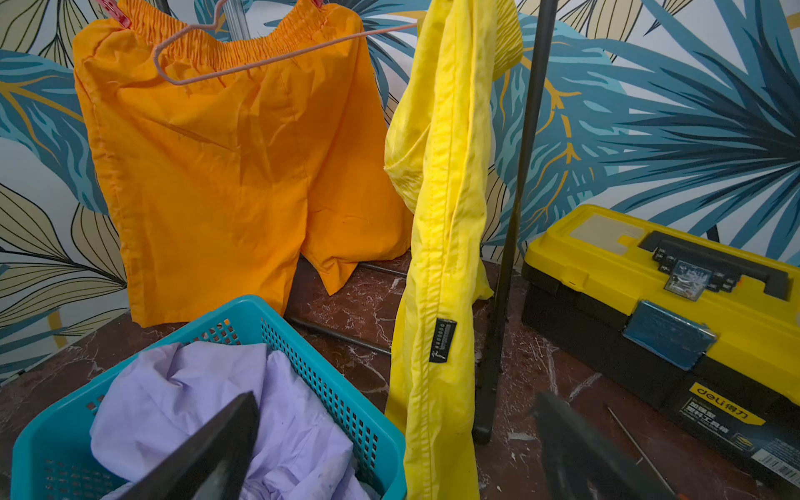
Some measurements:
Prompt: Give the along-axis distance from the fingertip plane to the teal basket at (x=65, y=466). (in m) Round it.
Response: 0.10 meters

Prompt: How far to the side of the end effector does the teal basket at (x=65, y=466) lie, in m? Round it.
Response: left: 0.35 meters

Prompt: in gripper frame, up/down to the teal basket at (x=65, y=466), in m? Round it.
Response: down: 0.24 meters

